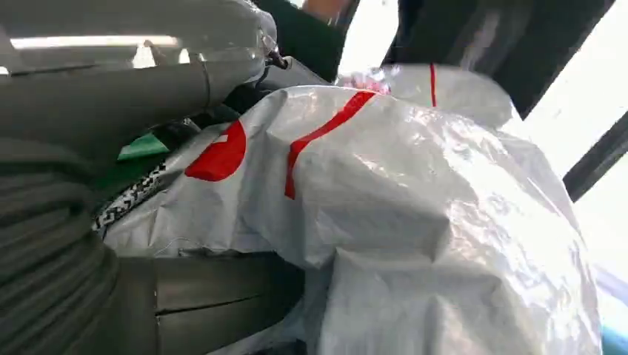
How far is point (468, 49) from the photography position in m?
0.352

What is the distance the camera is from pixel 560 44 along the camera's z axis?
0.310 metres

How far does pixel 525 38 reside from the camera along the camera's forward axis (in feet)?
1.062

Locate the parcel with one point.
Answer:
(415,208)

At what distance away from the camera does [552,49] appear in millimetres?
314

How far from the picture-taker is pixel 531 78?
0.327m

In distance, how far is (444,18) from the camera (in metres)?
0.359

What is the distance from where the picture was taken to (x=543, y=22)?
12.34 inches

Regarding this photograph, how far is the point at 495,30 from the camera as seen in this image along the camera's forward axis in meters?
0.335
